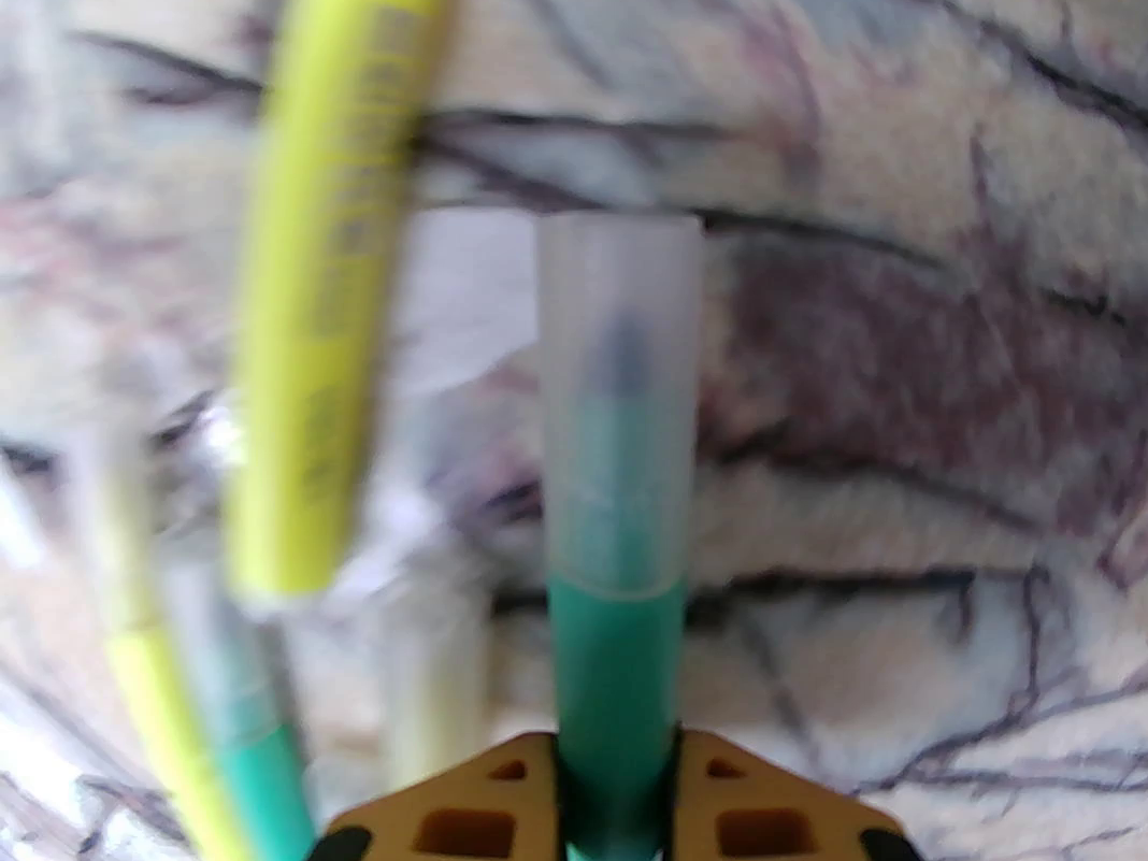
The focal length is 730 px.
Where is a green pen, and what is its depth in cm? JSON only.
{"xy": [618, 278], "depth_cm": 6.3}
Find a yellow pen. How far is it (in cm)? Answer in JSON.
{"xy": [360, 30], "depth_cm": 6.5}
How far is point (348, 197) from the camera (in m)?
0.07
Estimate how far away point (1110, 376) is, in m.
0.08
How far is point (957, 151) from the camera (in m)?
0.08
